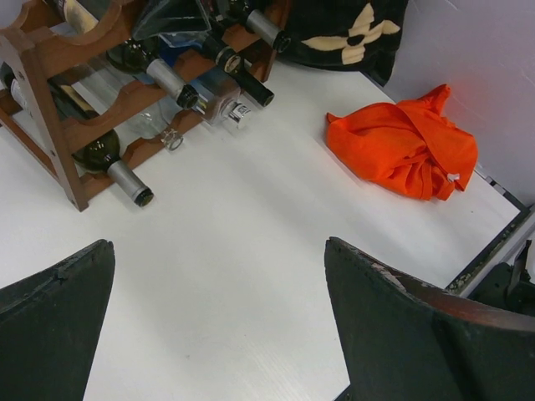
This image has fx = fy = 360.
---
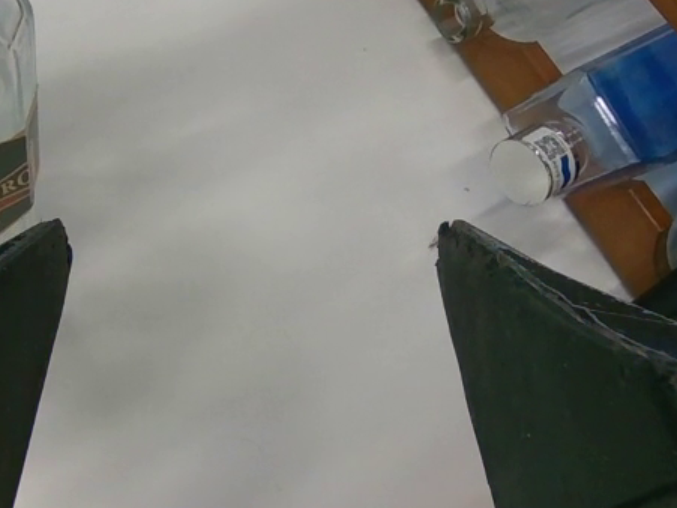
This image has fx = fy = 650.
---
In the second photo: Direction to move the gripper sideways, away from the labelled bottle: left.
